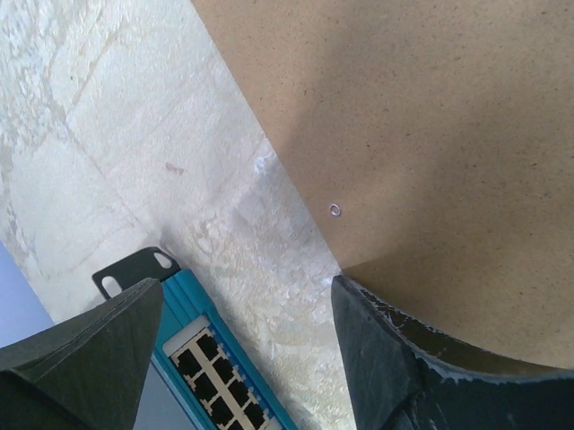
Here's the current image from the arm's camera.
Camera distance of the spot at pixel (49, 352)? around 2.9 in
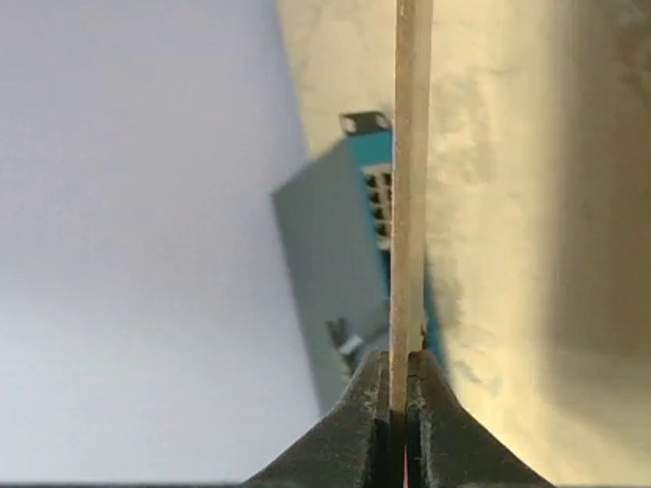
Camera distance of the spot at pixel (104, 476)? around 30.7 in
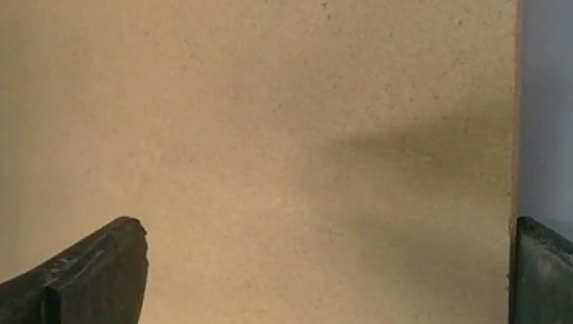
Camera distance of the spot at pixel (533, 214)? around 6.2 in
